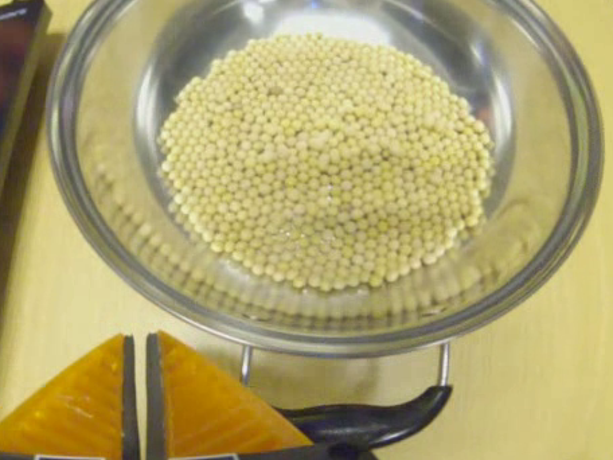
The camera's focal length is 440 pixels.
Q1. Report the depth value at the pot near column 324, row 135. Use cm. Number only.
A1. 25.3

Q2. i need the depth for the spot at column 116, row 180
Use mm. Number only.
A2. 205

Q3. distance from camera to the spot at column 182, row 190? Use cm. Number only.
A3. 23.6

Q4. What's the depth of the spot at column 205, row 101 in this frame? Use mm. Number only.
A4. 255

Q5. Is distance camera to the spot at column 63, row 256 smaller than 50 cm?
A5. yes

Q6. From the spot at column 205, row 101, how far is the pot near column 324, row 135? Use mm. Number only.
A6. 79

